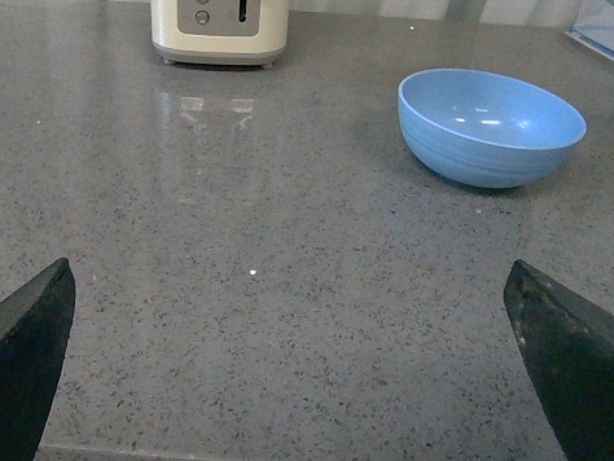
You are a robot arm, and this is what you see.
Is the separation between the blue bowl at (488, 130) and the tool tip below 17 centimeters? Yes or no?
no
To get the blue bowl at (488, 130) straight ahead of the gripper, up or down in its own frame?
down
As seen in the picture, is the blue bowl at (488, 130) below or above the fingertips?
above
